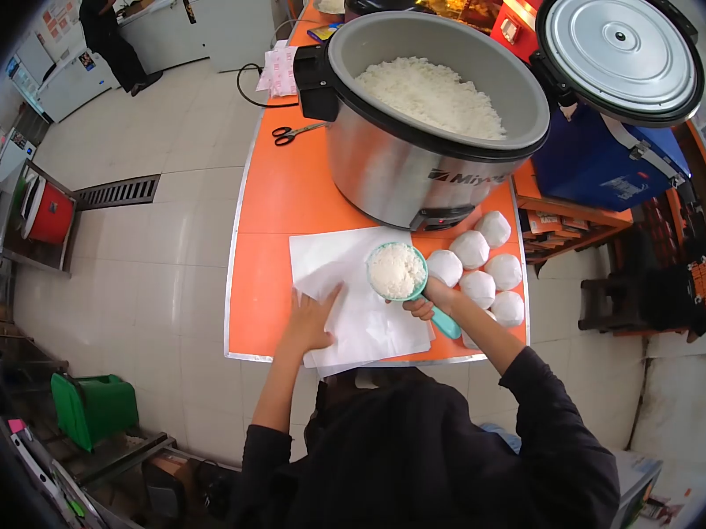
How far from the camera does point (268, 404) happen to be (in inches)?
13.93

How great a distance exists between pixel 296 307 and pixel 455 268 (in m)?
0.311

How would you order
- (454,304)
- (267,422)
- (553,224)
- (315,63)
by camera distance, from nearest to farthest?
1. (315,63)
2. (267,422)
3. (454,304)
4. (553,224)

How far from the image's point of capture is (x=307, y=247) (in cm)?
55.3

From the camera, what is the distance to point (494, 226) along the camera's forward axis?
1.730ft

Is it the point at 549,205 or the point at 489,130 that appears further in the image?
the point at 549,205

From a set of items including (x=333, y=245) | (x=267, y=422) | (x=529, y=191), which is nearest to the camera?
(x=267, y=422)

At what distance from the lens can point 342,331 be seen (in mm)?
514

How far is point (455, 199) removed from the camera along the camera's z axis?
46.8cm

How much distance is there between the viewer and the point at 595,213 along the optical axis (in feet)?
1.991

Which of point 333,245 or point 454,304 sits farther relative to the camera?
point 333,245

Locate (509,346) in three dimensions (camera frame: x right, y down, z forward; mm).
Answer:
(228, 122, 335)

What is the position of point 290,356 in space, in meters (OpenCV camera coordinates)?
(-0.100, 0.143, 0.400)

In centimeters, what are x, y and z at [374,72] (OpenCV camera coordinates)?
(3.7, -38.4, 43.8)

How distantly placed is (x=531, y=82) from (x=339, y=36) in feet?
1.081

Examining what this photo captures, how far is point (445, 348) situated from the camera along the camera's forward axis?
0.509m

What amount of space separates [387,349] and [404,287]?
165mm

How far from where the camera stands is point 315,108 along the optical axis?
31.2 cm

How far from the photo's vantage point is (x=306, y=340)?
42.7 cm

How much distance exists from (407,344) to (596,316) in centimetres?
178.9

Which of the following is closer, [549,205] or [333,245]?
[333,245]

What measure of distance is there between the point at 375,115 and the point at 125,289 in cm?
203.0

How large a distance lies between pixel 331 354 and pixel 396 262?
0.229m
